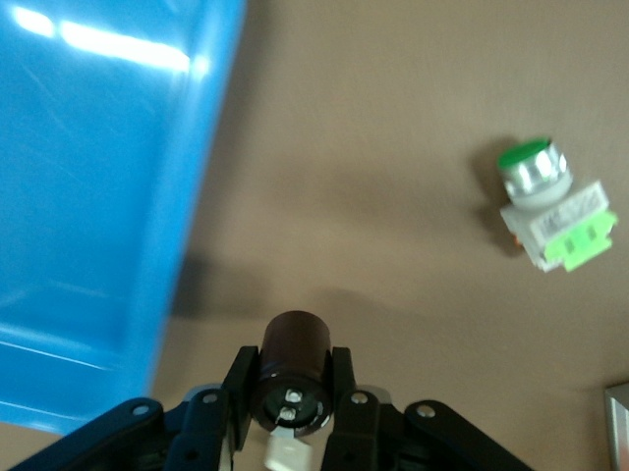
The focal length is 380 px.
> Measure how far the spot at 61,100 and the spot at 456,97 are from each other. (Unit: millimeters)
192 mm
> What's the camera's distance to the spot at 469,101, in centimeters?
18.9 cm
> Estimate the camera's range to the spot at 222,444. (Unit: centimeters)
9.1 cm
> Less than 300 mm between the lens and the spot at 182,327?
Yep
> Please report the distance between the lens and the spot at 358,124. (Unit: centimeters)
19.0 cm
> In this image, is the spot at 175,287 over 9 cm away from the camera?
Yep
